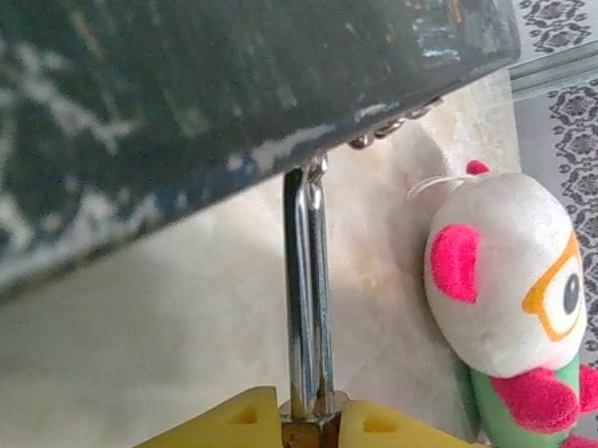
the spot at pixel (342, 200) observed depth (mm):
236
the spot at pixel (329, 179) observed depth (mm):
228
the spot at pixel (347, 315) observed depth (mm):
221
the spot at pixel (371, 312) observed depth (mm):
240
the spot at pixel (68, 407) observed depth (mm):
113
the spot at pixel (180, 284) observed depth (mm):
146
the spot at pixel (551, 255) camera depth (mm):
253
